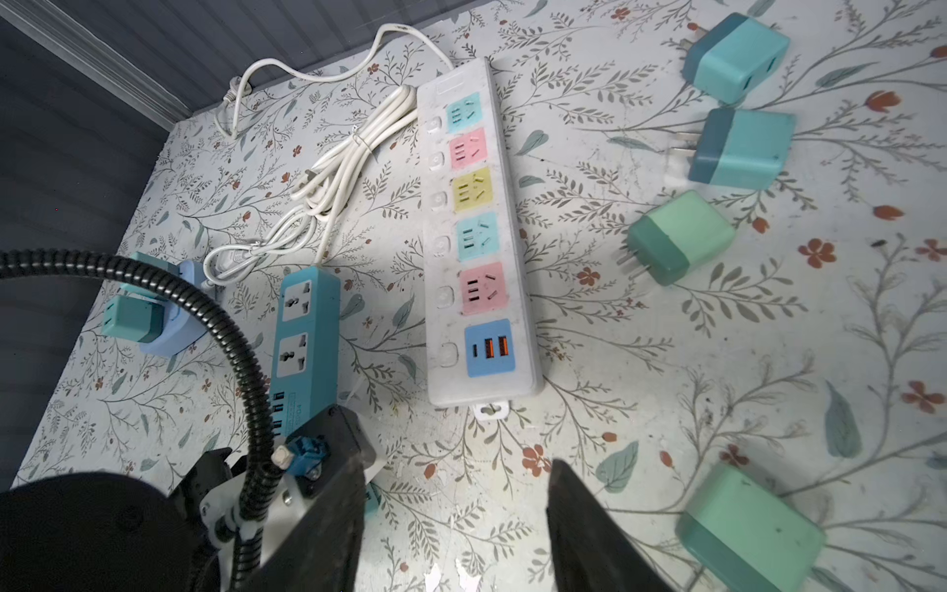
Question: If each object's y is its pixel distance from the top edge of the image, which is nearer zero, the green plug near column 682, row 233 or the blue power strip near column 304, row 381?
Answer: the green plug

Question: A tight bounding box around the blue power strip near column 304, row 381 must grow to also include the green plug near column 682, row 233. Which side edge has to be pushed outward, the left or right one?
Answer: right

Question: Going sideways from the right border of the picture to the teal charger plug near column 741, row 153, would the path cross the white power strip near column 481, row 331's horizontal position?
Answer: no

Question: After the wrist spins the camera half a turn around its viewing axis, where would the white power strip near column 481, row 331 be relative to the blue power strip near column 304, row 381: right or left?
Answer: left

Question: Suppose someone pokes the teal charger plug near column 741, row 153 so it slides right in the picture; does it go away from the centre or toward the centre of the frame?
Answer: away from the centre

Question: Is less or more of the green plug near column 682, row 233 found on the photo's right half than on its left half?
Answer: more

